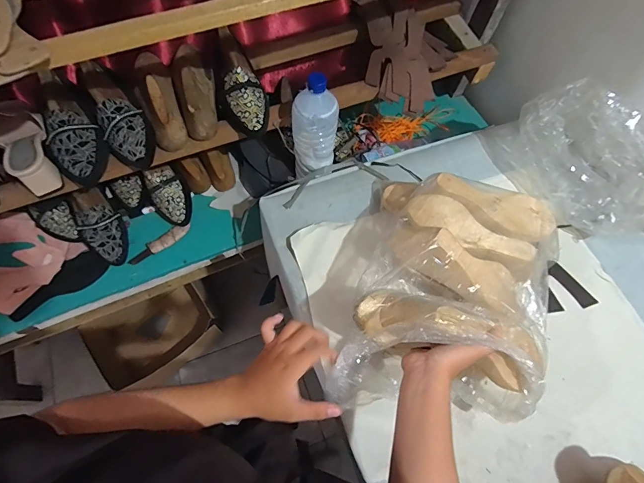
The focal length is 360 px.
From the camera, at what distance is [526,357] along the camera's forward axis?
1.463ft

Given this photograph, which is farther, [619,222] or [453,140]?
[453,140]

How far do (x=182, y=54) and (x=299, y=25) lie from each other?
283 mm

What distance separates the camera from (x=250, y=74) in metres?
0.680

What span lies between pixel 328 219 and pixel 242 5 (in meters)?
0.359

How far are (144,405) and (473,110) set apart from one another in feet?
3.409

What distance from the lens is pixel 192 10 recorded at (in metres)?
0.459

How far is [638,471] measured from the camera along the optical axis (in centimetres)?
52.0

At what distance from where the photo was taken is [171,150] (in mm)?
664

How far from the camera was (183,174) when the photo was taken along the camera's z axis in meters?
0.824

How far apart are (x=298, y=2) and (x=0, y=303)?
795mm

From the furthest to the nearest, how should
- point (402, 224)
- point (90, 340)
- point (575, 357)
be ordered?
1. point (90, 340)
2. point (575, 357)
3. point (402, 224)

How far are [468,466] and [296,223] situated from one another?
468mm

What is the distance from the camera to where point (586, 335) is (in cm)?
62.8

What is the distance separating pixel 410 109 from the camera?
0.784m

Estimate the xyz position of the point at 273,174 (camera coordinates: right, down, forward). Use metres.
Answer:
(-0.113, -0.154, 0.840)

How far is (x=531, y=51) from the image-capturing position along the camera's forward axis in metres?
0.829

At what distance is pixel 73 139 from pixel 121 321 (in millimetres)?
893

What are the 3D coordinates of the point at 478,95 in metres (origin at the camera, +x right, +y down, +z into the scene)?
(0.425, -0.398, 0.992)

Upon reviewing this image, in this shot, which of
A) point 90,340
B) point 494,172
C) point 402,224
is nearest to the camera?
point 402,224

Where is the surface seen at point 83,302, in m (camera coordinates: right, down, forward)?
(-0.495, 0.125, 0.753)

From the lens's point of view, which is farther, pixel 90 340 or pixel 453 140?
pixel 90 340

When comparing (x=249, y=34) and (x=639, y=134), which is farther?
(x=249, y=34)
